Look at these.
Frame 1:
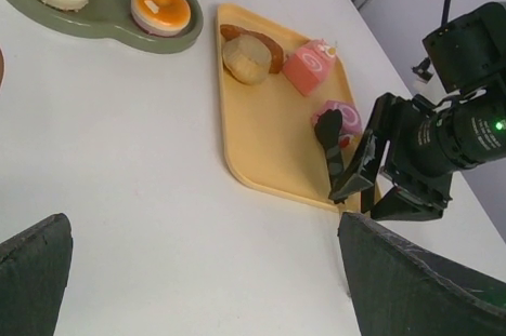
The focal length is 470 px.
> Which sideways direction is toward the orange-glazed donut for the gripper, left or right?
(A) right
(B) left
(B)
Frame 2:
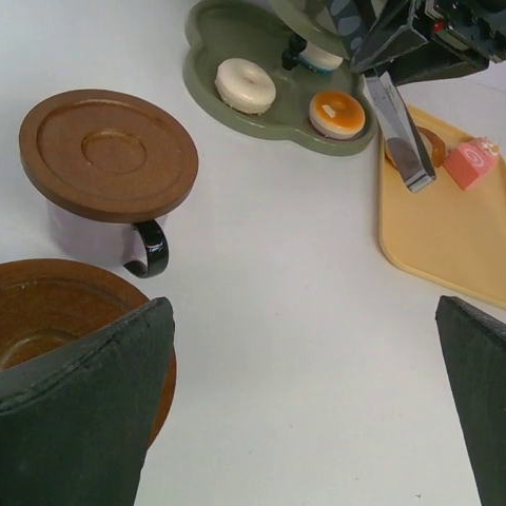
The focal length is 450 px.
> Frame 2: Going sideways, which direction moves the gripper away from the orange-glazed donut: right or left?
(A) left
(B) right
(A)
